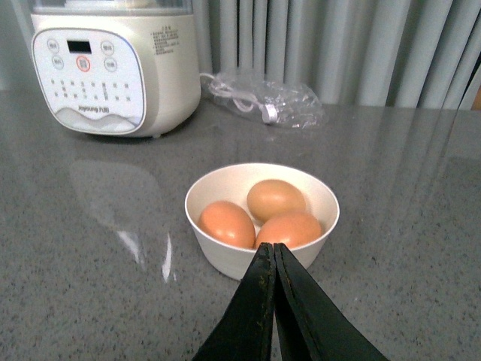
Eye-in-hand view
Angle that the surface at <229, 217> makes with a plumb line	83 deg
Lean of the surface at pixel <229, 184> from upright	18 deg
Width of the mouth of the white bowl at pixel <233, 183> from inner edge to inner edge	11 cm
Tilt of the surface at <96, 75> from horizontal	90 deg
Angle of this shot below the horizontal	30 deg
